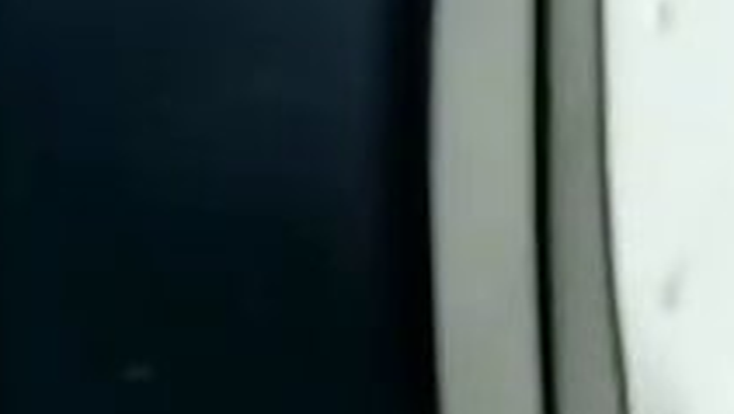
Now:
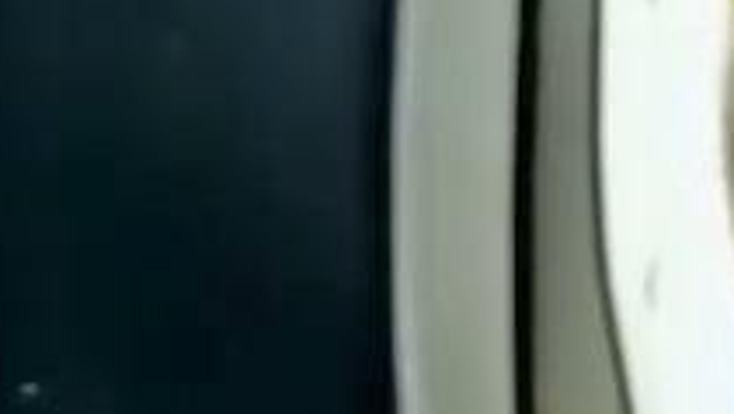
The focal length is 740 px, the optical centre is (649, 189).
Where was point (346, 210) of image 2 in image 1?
[410, 228]
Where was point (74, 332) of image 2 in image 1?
[178, 324]
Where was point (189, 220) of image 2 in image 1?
[280, 233]
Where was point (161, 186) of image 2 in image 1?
[257, 202]
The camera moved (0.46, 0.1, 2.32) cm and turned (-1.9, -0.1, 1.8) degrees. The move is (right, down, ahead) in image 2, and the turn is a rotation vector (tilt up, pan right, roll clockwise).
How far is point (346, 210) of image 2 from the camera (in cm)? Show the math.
In image 1: (410, 228)
Lens distortion: too large to triangulate
Estimated depth ≈ 12.0 cm
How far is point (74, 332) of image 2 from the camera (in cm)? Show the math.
In image 1: (178, 324)
Lens distortion: too large to triangulate
Estimated depth ≈ 7.9 cm
